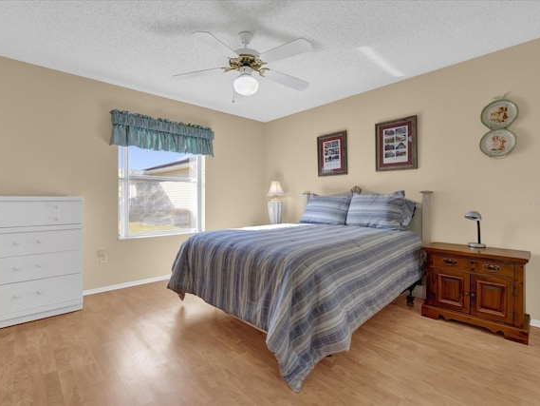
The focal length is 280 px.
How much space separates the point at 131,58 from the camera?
8.54ft

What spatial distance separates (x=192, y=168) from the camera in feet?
13.0

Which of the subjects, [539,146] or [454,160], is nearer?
[539,146]

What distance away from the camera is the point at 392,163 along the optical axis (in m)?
3.28

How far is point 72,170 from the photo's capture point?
9.48 ft

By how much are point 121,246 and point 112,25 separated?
2.28 m

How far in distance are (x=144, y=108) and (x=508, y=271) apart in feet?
12.9

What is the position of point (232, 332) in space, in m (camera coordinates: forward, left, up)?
(2.20, 0.30, -1.02)

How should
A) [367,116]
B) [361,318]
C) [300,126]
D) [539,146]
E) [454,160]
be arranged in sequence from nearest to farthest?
[361,318], [539,146], [454,160], [367,116], [300,126]

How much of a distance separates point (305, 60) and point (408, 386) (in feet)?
8.78

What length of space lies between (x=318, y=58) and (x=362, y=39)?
0.43 meters

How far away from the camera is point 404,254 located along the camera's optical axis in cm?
253

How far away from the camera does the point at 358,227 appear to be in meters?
2.98

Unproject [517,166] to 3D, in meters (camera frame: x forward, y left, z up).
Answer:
(2.48, -2.13, 0.31)

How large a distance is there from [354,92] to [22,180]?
375cm

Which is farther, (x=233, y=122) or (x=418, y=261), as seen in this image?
(x=233, y=122)

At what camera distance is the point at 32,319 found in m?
2.35

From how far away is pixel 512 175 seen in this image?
2501mm

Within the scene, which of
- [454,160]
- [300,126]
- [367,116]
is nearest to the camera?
[454,160]

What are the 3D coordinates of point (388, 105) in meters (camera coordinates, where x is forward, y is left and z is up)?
(3.30, -1.38, 1.14)

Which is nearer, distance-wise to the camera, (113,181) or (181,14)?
(181,14)

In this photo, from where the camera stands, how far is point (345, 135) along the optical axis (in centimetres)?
369

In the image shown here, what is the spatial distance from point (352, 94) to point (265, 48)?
5.15 feet
